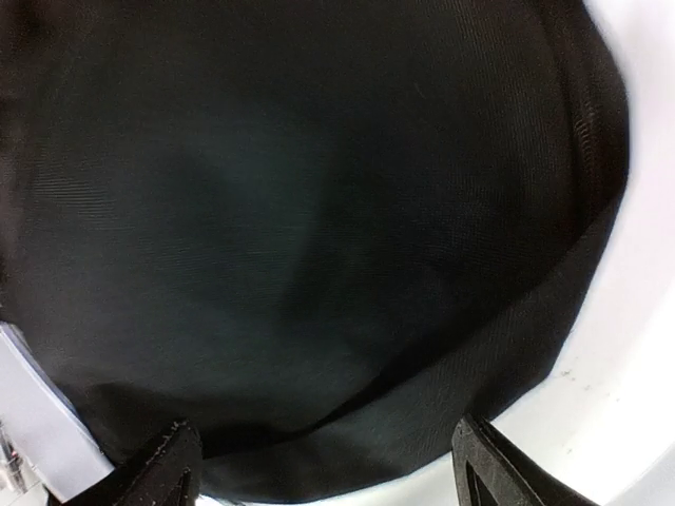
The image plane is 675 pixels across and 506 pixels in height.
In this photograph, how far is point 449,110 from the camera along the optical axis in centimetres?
13.7

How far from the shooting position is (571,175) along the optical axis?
0.137 metres

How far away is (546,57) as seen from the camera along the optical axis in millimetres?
128

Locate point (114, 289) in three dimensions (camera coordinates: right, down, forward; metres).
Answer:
(-0.099, 0.016, 0.147)

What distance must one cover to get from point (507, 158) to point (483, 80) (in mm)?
35

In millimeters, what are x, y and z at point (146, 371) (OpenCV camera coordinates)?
(-87, 56, 151)

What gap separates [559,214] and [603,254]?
0.048 meters

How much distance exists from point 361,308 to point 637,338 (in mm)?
171

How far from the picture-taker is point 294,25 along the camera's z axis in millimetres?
129

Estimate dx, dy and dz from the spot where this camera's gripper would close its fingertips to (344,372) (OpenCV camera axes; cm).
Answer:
(0.4, -0.1, 5.6)

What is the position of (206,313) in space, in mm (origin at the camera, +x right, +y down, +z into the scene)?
(-53, 26, 149)

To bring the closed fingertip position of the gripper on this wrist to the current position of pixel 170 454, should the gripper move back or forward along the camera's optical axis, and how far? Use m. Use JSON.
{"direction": "back", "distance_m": 0.021}

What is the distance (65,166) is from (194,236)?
0.262 feet

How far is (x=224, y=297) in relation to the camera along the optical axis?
149 millimetres

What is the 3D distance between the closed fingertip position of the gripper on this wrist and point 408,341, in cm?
6.4

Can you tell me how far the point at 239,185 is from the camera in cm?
14.2

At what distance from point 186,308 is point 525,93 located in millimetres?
176

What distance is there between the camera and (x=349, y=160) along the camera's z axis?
0.142m

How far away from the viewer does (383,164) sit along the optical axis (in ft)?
0.467

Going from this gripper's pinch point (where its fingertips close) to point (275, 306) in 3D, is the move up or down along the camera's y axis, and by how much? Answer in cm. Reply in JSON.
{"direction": "up", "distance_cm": 2.9}

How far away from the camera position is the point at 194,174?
0.463 ft

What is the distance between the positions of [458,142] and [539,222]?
0.166 feet
